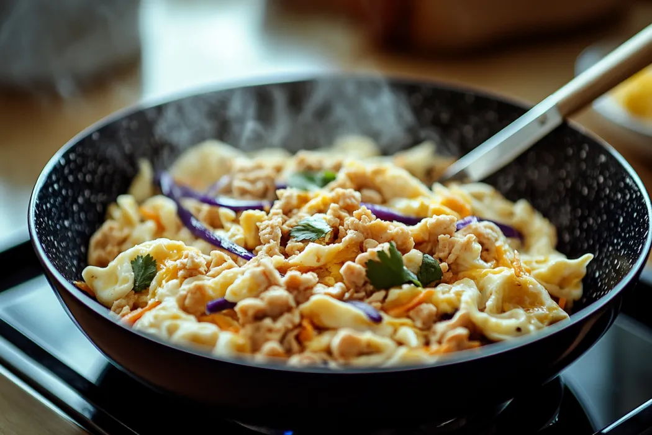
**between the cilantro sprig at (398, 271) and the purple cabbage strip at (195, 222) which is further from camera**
purple cabbage strip

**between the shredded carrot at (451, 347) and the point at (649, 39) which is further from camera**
point at (649, 39)

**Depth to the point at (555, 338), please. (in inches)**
15.3

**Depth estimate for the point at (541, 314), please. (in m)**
0.445

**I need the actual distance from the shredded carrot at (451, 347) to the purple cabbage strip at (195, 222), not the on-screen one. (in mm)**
170

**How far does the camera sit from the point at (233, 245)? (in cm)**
48.2

